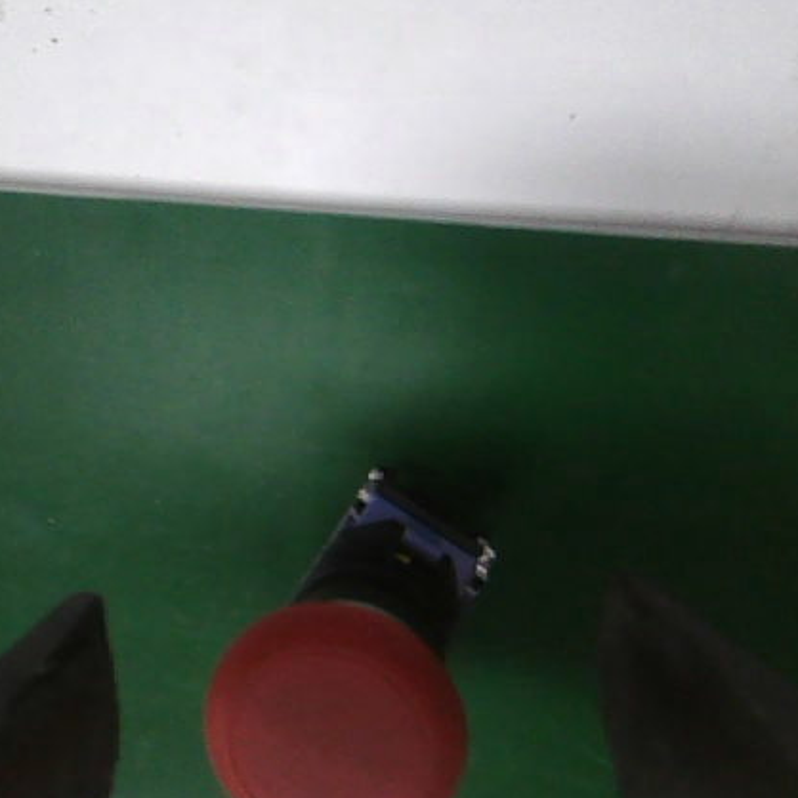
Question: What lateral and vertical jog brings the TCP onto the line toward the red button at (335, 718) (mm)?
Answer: Left by 5 mm, then down by 13 mm.

